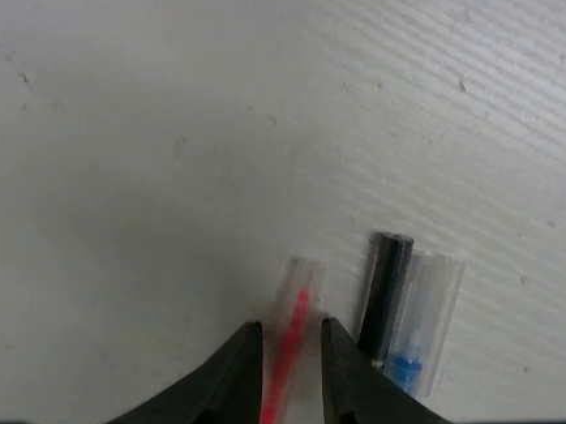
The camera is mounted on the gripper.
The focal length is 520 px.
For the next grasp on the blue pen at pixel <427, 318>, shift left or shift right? right
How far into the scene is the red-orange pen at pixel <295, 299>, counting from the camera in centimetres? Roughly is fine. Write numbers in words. fifteen centimetres
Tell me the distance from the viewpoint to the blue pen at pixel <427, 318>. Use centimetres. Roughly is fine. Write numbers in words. fifteen centimetres
